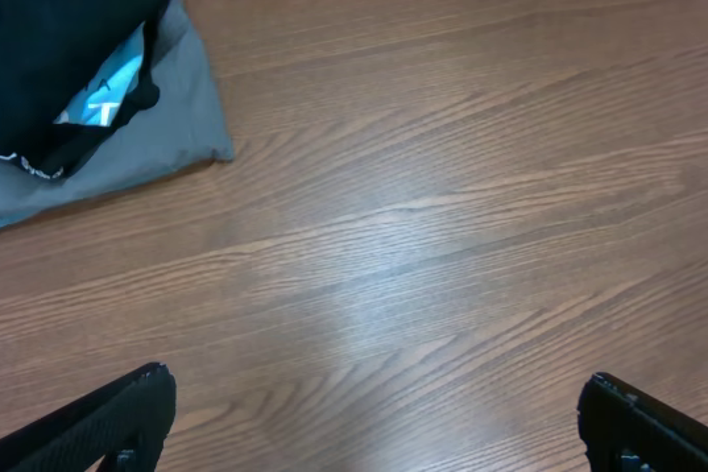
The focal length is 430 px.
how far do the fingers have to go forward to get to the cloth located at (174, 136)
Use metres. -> 0.377 m.
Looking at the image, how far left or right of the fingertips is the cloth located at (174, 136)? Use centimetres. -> 21.6 cm left.
